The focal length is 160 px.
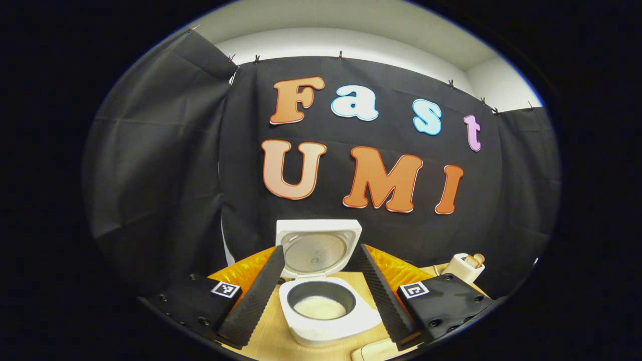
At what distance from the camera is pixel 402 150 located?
0.67m

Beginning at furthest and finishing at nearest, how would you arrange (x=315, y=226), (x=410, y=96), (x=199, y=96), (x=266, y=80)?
(x=266, y=80) → (x=410, y=96) → (x=199, y=96) → (x=315, y=226)

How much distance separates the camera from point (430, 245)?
27.74 inches

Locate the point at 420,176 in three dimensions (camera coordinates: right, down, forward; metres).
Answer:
(0.480, -0.036, 0.675)

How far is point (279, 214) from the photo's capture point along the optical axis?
79.9 centimetres

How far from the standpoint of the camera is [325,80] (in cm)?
67.9

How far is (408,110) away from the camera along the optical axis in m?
0.65

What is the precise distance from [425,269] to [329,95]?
3.910ft

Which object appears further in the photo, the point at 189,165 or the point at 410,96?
the point at 410,96

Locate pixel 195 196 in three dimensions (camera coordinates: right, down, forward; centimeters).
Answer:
(-61.0, 7.5, 60.3)

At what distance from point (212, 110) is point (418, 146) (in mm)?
1080

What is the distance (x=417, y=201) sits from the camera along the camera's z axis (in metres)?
0.69

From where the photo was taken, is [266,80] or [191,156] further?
[266,80]

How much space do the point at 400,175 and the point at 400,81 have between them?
599 millimetres

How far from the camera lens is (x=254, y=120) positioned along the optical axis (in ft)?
2.49

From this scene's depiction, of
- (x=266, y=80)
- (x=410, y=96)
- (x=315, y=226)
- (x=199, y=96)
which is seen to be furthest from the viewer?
(x=266, y=80)

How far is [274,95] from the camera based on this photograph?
71.2 cm

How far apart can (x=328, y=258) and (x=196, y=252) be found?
0.69 meters

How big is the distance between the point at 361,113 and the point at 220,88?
808 mm

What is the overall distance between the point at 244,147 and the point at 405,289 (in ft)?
2.92

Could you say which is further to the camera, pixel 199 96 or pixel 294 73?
pixel 294 73

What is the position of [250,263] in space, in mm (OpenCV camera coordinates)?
(-57, 73, 106)

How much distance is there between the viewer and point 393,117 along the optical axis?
0.66m
